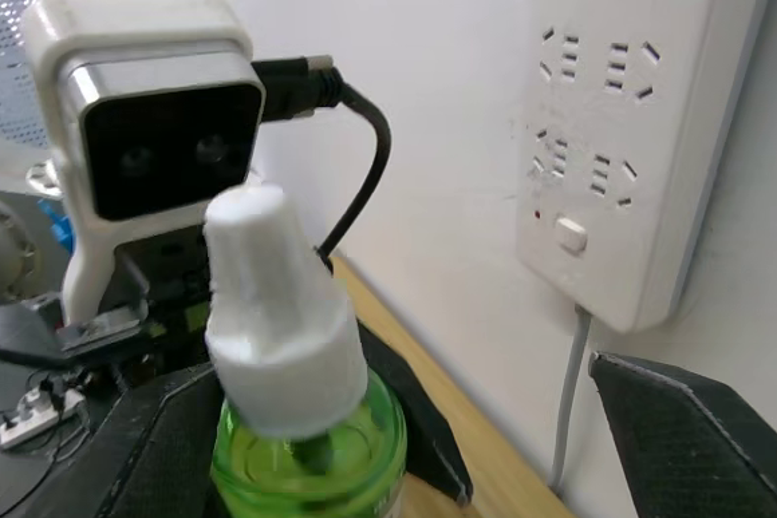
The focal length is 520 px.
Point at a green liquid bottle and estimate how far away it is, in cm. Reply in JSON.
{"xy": [312, 502], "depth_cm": 10.4}
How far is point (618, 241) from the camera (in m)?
0.219
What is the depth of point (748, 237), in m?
0.200
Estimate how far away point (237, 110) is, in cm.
12.1
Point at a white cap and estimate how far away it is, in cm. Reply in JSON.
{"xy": [283, 335], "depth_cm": 8.0}
